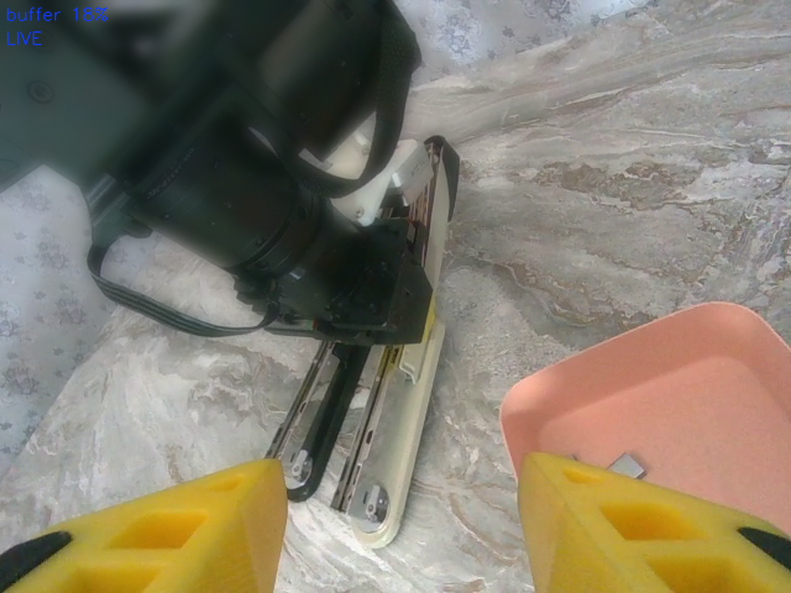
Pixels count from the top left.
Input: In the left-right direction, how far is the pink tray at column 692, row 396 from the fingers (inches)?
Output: right: 6.1 in
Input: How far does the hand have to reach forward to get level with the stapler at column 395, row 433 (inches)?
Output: approximately 6.9 in
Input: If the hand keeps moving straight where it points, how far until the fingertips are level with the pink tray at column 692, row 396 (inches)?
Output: approximately 5.3 in
